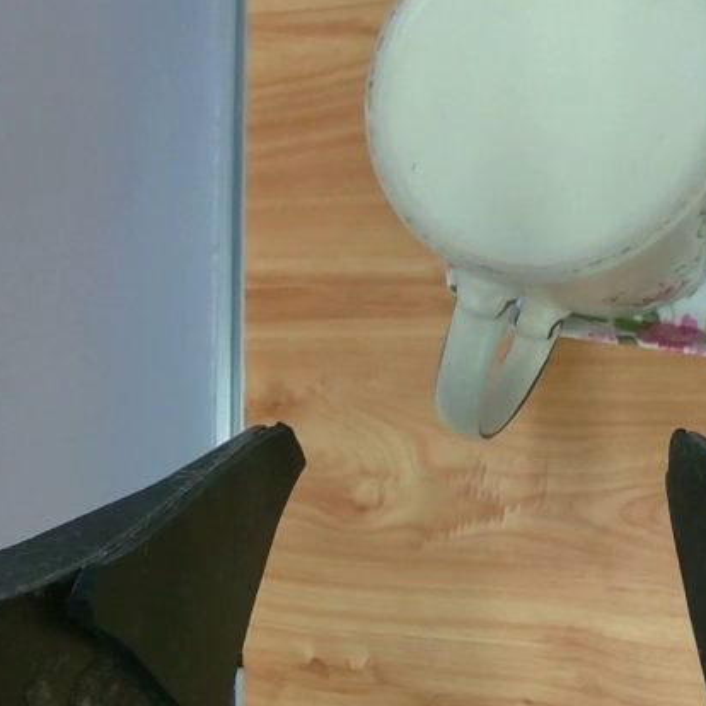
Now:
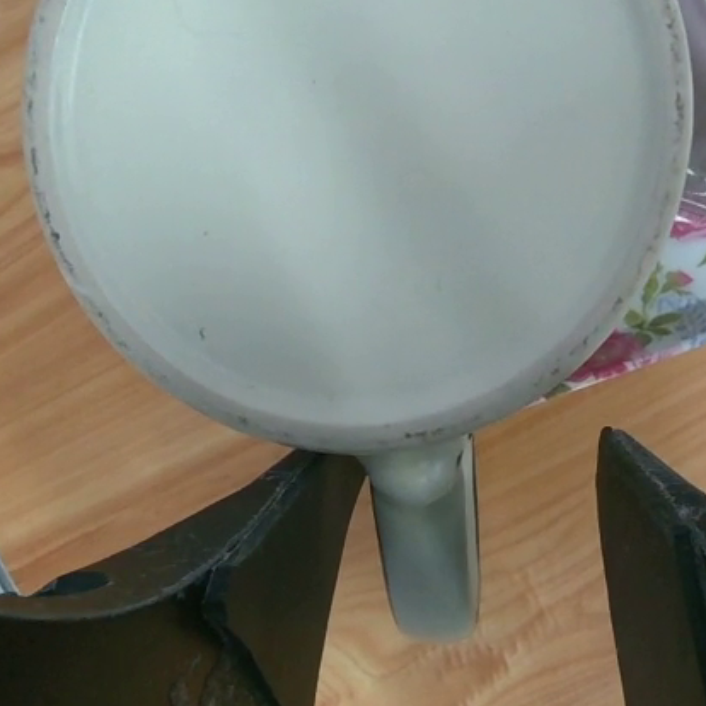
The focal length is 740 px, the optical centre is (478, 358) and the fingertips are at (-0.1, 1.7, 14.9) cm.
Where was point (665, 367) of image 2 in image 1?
out of view
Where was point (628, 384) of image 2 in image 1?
[684, 369]
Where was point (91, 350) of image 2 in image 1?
[359, 173]
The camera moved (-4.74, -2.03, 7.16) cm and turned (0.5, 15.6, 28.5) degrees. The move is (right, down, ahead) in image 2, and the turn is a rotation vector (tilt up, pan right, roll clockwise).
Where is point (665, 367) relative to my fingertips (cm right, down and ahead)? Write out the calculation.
Match in image 1: out of view, so can't triangulate
Depth ~ 22.0 cm
Right of the camera = (x - centre x) * depth / focal length = (665 - 478) * 22.0 / 740 = 5.6 cm
Down from the camera = (y - centre y) * depth / focal length = (367 - 358) * 22.0 / 740 = 0.3 cm
Offset = (right, down, depth) - fingertips = (5.6, 0.3, 22.0) - (-0.1, 1.7, 14.9) = (5.7, -1.4, 7.1) cm
Between the fingers? no
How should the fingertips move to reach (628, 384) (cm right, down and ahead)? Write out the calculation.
Match in image 1: (684, 369)
Lens distortion: small
Corrected for the turn = (684, 369) rotated by (-0.5, -15.6, -28.5) degrees = (468, 327)
Shift in x = 468 - 628 = -160 px
Pixels from centre = 468 - 478 = -10 px
Depth = (focal length * move right - pixels from centre * move ahead) / shift = (740 * (-4.74) - (-10) * 7.16) / (-160) = (-3507.6 - (-71.6)) / (-160) = -3436 / (-160) = 21.5 cm
Right of the camera = (x - centre x) * depth / focal length = (628 - 478) * 21.5 / 740 = 4.4 cm
Down from the camera = (y - centre y) * depth / focal length = (384 - 358) * 21.5 / 740 = 0.8 cm
Offset = (right, down, depth) - fingertips = (4.4, 0.8, 21.5) - (-0.1, 1.7, 14.9) = (4.5, -0.9, 6.6) cm
Between the fingers? no
